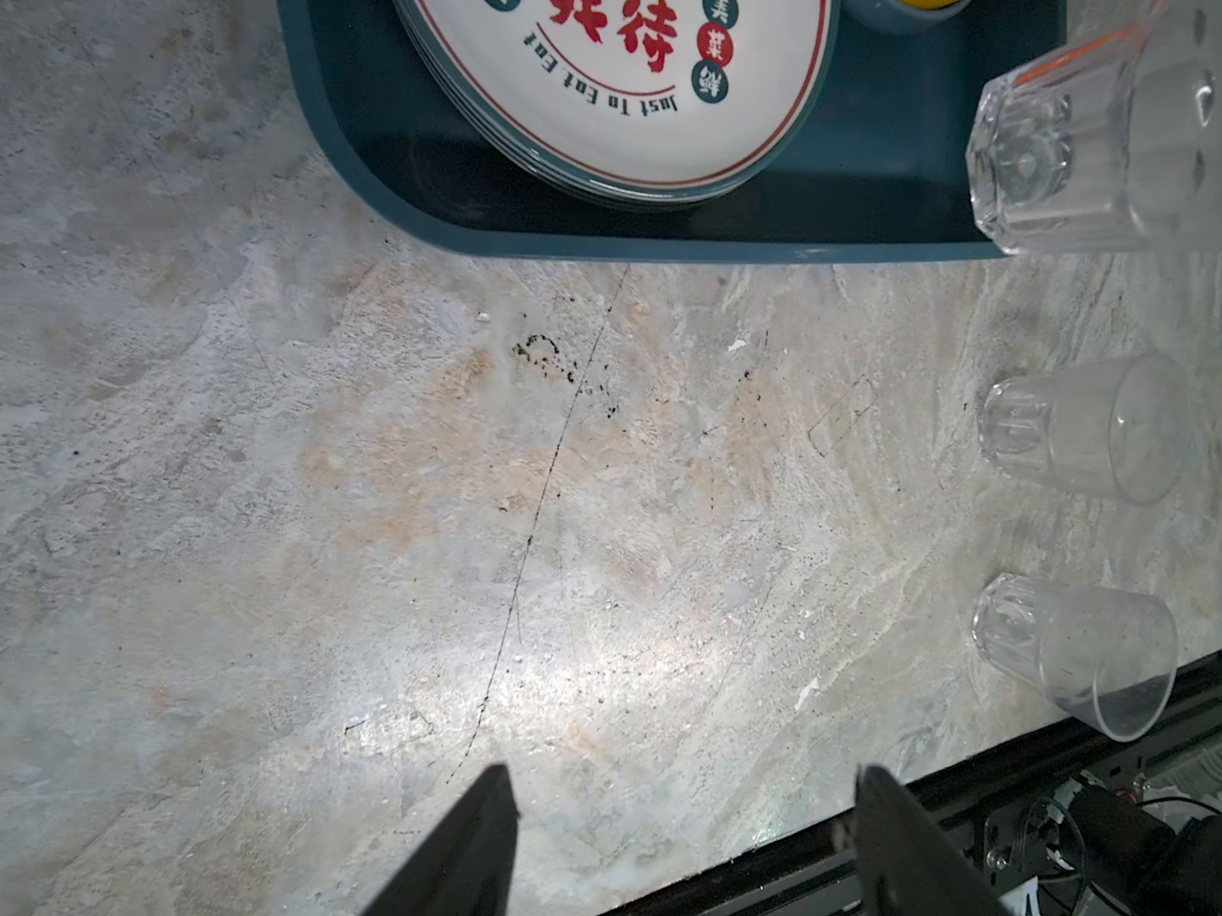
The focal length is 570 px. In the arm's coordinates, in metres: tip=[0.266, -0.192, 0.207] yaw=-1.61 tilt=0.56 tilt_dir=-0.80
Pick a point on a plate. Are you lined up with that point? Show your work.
Plate: pixel (631, 61)
Where the gripper would land: (513, 550)
Gap right in the image: about 0.050 m
Gap up in the image: about 0.205 m
Image right, in the arm's axes = (cos(yaw), sin(yaw)) = (cos(-1.61), sin(-1.61)) = (-0.039, -0.999)
Image up, in the arm's axes = (-sin(yaw), cos(yaw)) = (0.999, -0.039)
Move = gap right * image right + gap up * image up = 0.050 * (-0.039, -0.999) + 0.205 * (0.999, -0.039) = (0.203, -0.058) m
Goal = tip + move = (0.266, -0.192) + (0.203, -0.058) = (0.469, -0.250) m
Length of the move = sqrt(0.203^2 + (-0.058)^2) = 0.211 m
Lined up (within 0.02 m)? 0.211 >= 0.02, so no
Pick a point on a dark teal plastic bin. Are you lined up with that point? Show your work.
Dark teal plastic bin: pixel (862, 191)
Where the gripper would land: (513, 550)
Gap right in the image: about 0.202 m
Gap up in the image: about 0.184 m
Image right, in the arm's axes = (cos(yaw), sin(yaw)) = (cos(-1.61), sin(-1.61)) = (-0.039, -0.999)
Image up, in the arm's axes = (-sin(yaw), cos(yaw)) = (0.999, -0.039)
Move = gap right * image right + gap up * image up = 0.202 * (-0.039, -0.999) + 0.184 * (0.999, -0.039) = (0.176, -0.209) m
Goal = tip + move = (0.266, -0.192) + (0.176, -0.209) = (0.442, -0.401) m
Length of the move = sqrt(0.176^2 + (-0.209)^2) = 0.273 m
Lined up (within 0.02 m)? 0.273 >= 0.02, so no
